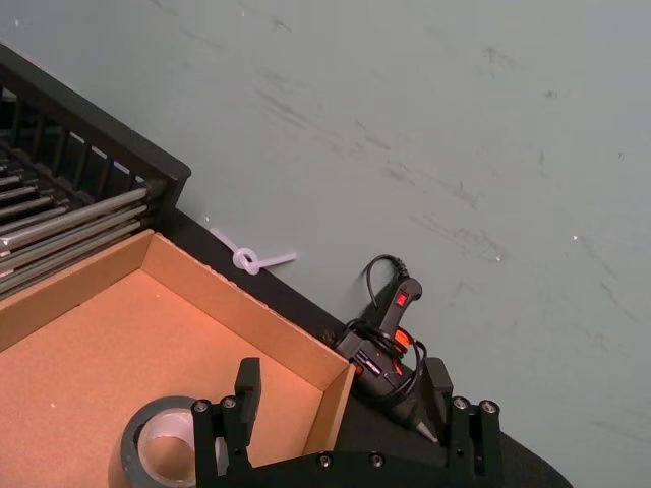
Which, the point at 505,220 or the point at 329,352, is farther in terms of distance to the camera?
the point at 505,220

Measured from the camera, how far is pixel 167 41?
0.386m

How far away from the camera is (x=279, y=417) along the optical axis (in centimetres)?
29.3

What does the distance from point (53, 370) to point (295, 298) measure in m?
0.228

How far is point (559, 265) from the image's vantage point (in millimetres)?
347

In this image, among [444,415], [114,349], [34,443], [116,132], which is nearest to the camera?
[444,415]

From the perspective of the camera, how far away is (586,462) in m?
0.407

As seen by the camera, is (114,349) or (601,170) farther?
(601,170)

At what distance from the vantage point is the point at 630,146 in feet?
0.994

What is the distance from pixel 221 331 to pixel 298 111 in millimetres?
208

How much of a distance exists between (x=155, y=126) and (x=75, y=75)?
10.9cm

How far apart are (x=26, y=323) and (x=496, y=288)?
0.362 metres

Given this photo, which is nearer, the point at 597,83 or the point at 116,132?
the point at 597,83

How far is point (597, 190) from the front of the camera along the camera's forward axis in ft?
1.046

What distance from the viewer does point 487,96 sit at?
1.047 feet

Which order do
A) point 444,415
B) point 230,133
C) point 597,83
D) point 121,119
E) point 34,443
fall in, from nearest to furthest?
point 444,415 → point 34,443 → point 597,83 → point 230,133 → point 121,119

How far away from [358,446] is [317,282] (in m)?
0.169

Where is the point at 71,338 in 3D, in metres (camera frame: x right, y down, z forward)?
(-0.167, 0.057, 0.258)

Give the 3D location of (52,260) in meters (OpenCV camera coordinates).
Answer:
(-0.166, 0.007, 0.239)

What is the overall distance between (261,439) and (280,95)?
11.39 inches

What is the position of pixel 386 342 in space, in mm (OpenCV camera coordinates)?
(50, 79, 345)

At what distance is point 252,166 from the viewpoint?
401 millimetres

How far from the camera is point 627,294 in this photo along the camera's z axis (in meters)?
0.339
